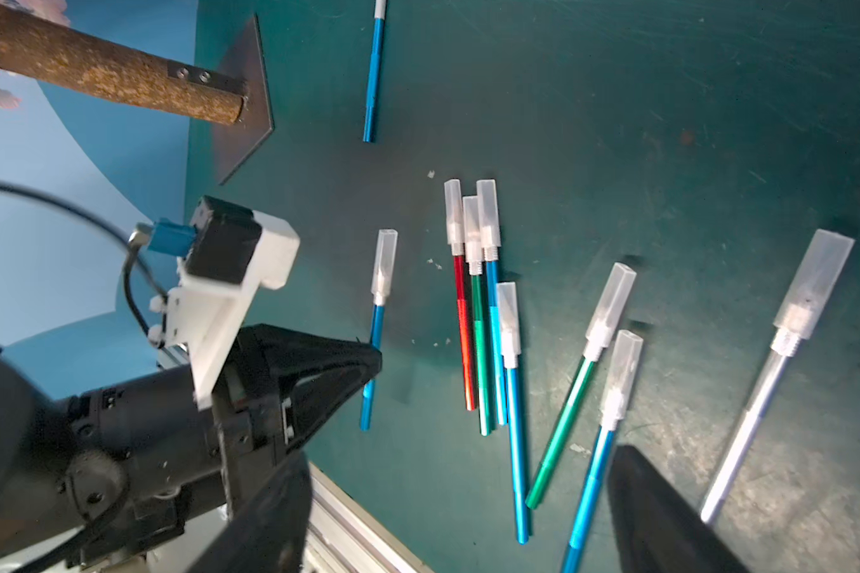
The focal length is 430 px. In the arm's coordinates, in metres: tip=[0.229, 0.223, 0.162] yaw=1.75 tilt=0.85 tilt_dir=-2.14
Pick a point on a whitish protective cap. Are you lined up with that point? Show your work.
Whitish protective cap: at (829, 249)
Going straight down, the gripper lands at: (652, 367)
Gap right in the image: about 0.068 m
Gap up in the image: about 0.053 m
Image right, in the arm's axes = (cos(yaw), sin(yaw)) = (cos(1.75), sin(1.75)) = (-0.178, 0.984)
Image up, in the arm's axes = (-sin(yaw), cos(yaw)) = (-0.984, -0.178)
Move = gap right * image right + gap up * image up = 0.068 * (-0.178, 0.984) + 0.053 * (-0.984, -0.178) = (-0.064, 0.057) m
Target = tip + move = (0.229, 0.223) + (-0.064, 0.057) = (0.165, 0.280) m
Length of the move = sqrt((-0.064)^2 + 0.057^2) = 0.086 m
Lined up (within 0.02 m)? 0.086 >= 0.02, so no
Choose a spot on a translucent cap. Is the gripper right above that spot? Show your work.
Translucent cap: at (385, 246)
Going straight down, the gripper lands at: (652, 367)
Gap right in the image: about -0.196 m
Gap up in the image: about 0.063 m
Image right, in the arm's axes = (cos(yaw), sin(yaw)) = (cos(1.75), sin(1.75)) = (-0.178, 0.984)
Image up, in the arm's axes = (-sin(yaw), cos(yaw)) = (-0.984, -0.178)
Move = gap right * image right + gap up * image up = -0.196 * (-0.178, 0.984) + 0.063 * (-0.984, -0.178) = (-0.027, -0.204) m
Target = tip + move = (0.229, 0.223) + (-0.027, -0.204) = (0.202, 0.019) m
Length of the move = sqrt((-0.027)^2 + (-0.204)^2) = 0.206 m
Lined up (within 0.02 m)? 0.206 >= 0.02, so no
